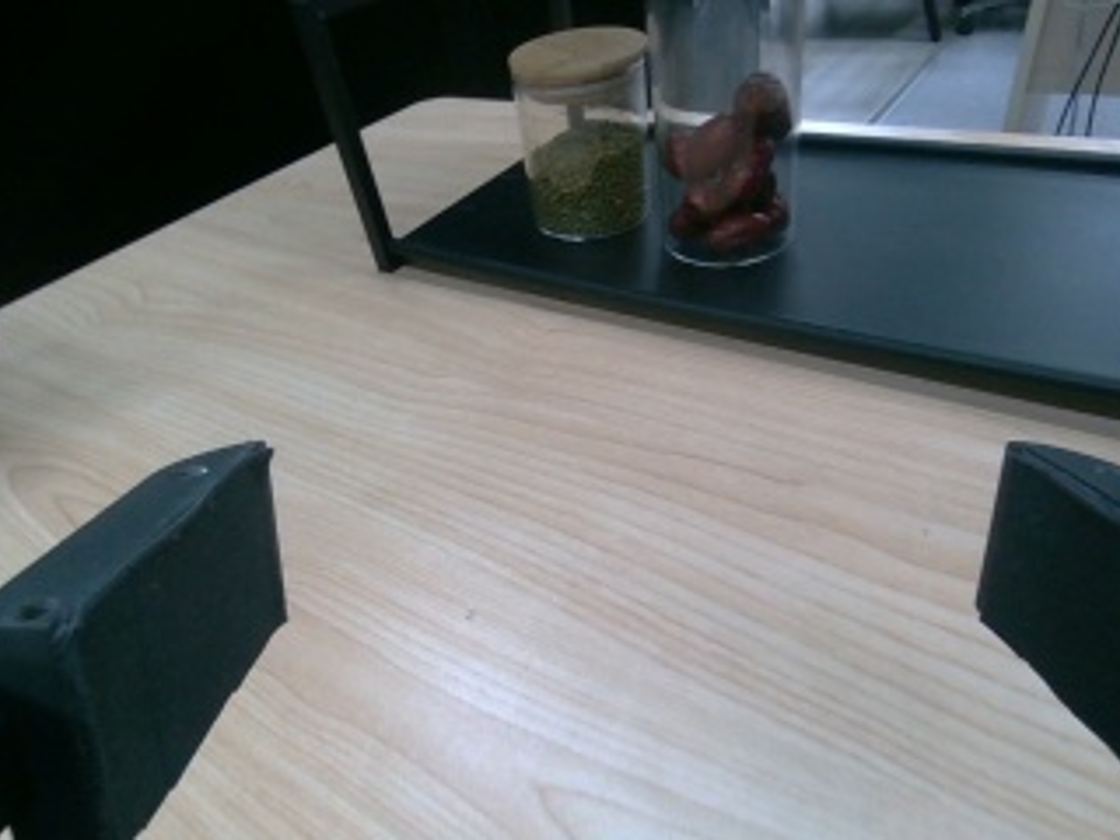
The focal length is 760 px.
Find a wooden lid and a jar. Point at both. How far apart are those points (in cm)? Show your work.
Wooden lid: pixel (575, 57), depth ~ 35.6 cm
Jar: pixel (722, 43), depth ~ 30.5 cm
Gap in the image plane ~ 6.1 cm
Depth gap = 35.6 - 30.5 = 5.1 cm
Total distance = sqrt(gap in the image plane**2 + depth gap**2) = sqrt(6.1**2 + 5.1**2) = 8.0 cm
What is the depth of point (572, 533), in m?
0.250
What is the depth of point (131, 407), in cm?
34.7
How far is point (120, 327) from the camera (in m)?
0.412
